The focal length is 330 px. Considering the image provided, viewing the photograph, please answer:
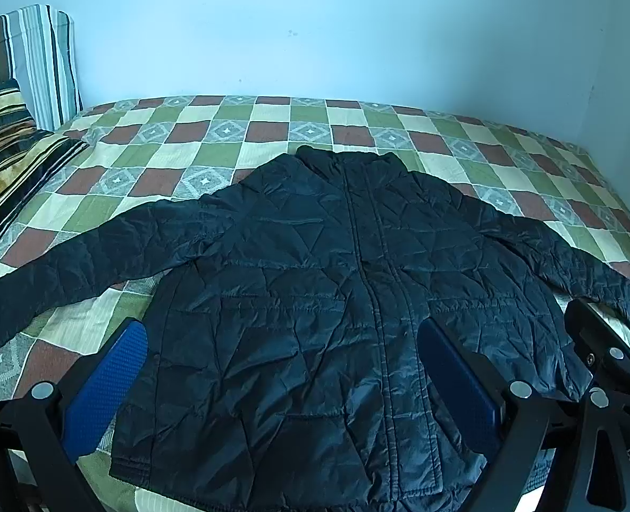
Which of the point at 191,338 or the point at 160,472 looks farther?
the point at 191,338

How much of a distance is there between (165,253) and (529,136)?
107.6 cm

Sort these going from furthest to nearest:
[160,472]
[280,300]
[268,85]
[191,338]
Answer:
[268,85], [280,300], [191,338], [160,472]

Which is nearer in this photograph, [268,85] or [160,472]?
[160,472]

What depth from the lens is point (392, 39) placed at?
2.517 ft

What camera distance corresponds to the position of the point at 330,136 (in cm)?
71.3

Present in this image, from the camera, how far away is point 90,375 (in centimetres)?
6.9

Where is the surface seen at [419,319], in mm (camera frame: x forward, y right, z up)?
(379, 126, -77)

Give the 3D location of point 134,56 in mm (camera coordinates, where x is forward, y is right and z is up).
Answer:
(791, -562, 630)

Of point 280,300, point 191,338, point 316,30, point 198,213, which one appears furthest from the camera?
point 316,30

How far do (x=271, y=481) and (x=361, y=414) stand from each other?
0.345 ft

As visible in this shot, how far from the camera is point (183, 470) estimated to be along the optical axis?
0.230 meters

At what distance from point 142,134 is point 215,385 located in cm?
67.6

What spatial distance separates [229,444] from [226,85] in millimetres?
937

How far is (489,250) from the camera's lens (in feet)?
1.594

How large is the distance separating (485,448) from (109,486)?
1.074 feet

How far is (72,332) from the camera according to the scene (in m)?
0.325

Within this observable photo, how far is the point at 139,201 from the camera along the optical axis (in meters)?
0.523

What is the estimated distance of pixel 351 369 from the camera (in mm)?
323

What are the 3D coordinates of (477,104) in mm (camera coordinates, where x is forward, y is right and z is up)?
(871, 526, 460)

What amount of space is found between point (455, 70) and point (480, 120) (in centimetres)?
17.3

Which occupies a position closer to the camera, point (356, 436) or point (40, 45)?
point (356, 436)

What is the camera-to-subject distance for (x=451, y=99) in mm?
869
